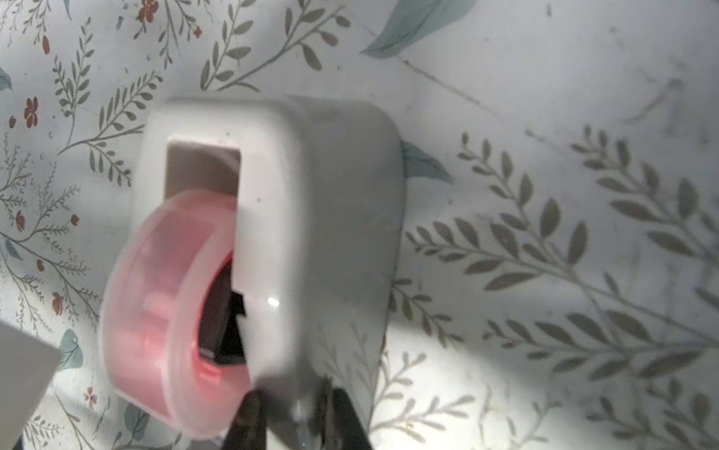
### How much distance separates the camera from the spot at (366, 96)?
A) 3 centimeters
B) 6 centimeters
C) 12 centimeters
C

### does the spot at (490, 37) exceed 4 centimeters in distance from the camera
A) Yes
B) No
A

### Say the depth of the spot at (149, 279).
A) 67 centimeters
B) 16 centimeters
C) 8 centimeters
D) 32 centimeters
C

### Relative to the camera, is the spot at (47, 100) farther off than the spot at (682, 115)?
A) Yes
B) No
A

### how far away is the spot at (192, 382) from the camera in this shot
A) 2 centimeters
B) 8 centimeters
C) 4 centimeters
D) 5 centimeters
B

